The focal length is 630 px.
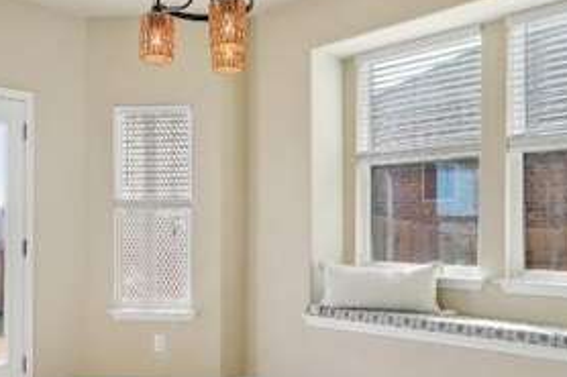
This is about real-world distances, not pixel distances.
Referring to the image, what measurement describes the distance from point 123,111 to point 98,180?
0.54 meters

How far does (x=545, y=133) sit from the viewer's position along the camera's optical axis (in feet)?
12.0

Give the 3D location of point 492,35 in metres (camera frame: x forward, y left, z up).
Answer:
(3.90, -1.18, 0.86)

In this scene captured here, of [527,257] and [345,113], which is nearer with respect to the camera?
[527,257]

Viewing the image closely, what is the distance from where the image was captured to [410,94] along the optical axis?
14.0ft

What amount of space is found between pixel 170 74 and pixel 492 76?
2.13 meters

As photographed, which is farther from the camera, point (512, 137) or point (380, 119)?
point (380, 119)

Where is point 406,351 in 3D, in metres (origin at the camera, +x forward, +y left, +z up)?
(3.76, -0.71, -0.97)

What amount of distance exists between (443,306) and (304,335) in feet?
3.04

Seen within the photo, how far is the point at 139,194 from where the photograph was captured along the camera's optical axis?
14.9 feet

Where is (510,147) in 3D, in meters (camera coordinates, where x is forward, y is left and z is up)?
(3.77, -1.26, 0.21)

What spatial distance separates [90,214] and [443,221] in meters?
2.43

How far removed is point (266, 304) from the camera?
14.8ft

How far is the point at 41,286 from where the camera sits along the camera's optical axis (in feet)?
13.8

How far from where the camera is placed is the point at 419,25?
3.97m

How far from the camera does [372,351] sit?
391cm

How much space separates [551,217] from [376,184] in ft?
3.85

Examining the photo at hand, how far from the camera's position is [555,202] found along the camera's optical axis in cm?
366

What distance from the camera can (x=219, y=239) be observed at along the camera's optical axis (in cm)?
450

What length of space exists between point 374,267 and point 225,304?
108 centimetres

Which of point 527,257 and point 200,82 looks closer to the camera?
point 527,257
